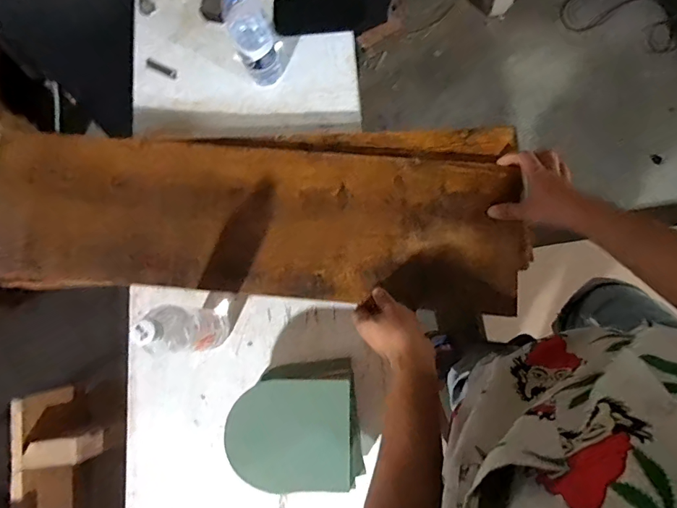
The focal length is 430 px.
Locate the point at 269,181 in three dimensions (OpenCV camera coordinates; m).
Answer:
(-0.110, -0.117, 0.681)

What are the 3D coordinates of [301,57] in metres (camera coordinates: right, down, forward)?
(-0.069, -0.365, 0.782)

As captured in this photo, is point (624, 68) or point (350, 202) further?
point (624, 68)

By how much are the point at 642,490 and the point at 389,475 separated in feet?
0.969

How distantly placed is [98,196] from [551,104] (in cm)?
164.6

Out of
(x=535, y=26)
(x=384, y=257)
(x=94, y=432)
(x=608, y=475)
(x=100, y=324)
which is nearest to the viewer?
(x=608, y=475)

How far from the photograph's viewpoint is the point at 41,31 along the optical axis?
1.347m

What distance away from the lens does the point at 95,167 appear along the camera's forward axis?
2.269 feet

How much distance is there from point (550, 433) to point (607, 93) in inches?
69.26

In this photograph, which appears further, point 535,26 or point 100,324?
point 100,324

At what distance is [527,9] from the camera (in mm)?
1525

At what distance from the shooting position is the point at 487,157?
2.250 feet

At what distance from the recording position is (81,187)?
69.0cm

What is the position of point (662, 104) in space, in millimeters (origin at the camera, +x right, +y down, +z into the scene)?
(1248, -576, 1586)

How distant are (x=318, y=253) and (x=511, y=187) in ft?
1.057

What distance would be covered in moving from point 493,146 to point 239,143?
41.9cm

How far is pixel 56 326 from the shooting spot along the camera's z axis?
1.688 m

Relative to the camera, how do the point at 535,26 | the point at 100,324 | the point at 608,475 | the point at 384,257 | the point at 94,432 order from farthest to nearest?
the point at 100,324, the point at 535,26, the point at 94,432, the point at 384,257, the point at 608,475

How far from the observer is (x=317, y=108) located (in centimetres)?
77.1

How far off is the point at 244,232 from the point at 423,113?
1269 mm

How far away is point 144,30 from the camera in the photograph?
31.94 inches

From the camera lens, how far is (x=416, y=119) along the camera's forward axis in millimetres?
1692

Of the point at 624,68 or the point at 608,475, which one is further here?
the point at 624,68
